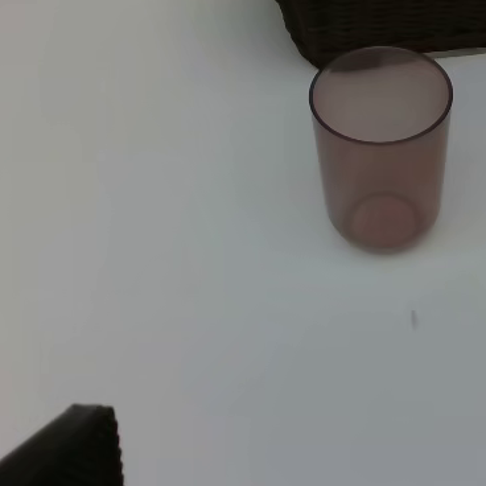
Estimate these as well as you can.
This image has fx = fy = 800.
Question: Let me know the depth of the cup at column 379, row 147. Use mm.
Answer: Approx. 357 mm.

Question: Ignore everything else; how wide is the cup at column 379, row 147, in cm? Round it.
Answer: Approx. 6 cm.

